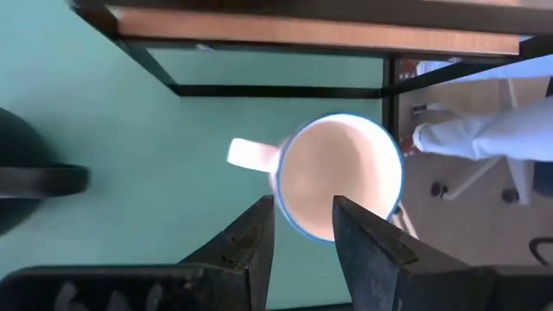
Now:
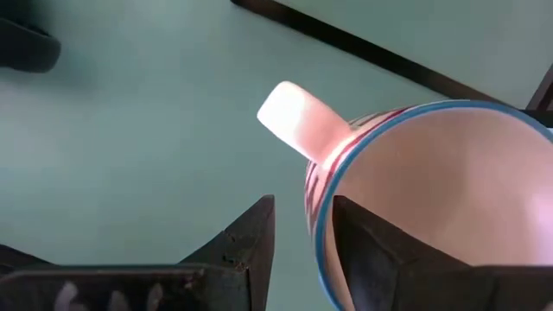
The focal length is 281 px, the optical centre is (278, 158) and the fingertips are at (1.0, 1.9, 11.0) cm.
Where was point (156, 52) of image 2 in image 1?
[147, 147]
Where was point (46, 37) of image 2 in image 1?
[76, 168]
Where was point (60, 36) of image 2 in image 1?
[82, 163]
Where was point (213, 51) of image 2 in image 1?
[180, 131]
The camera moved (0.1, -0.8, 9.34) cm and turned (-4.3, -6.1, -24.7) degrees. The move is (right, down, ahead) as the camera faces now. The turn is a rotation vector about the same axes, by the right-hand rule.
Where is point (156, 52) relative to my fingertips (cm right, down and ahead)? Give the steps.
In image 1: (147, 147)
Lens distortion: small
Corrected for the turn = (147, 147) rotated by (4.3, 6.1, 24.7) degrees = (200, 81)
Parallax in x = 200 - 156 = 44 px
Pixels from centre = 200 - 278 = -78 px
Depth = (focal length * move right - pixels from centre * move ahead) / parallax = (281 * 0.1 - (-78) * 9.34) / 44 = (28.1 - (-728.52)) / 44 = 756.62 / 44 = 17.2 cm
Right of the camera ≈ -7.6 cm
Down from the camera ≈ -6.6 cm
From the fingertips = (right, down, depth) - fingertips = (-7.6, -6.6, 17.2) - (1.0, 1.9, 11.0) = (-8.6, -8.5, 6.2) cm
If I closed now, would that point be between the fingertips? no
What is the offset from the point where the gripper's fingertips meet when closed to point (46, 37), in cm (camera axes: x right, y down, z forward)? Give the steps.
In image 1: (76, 168)
Lens distortion: small
Corrected for the turn = (76, 168) rotated by (4.3, 6.1, 24.7) degrees = (133, 73)
Parallax in x = 133 - 46 = 87 px
Pixels from centre = 133 - 278 = -145 px
Depth = (focal length * move right - pixels from centre * move ahead) / parallax = (281 * 0.1 - (-145) * 9.34) / 87 = (28.1 - (-1354.3)) / 87 = 1382.4 / 87 = 15.9 cm
Right of the camera ≈ -13.4 cm
Down from the camera ≈ -6.9 cm
From the fingertips = (right, down, depth) - fingertips = (-13.4, -6.9, 15.9) - (1.0, 1.9, 11.0) = (-14.4, -8.8, 4.9) cm
If I closed now, would that point be between the fingertips? no
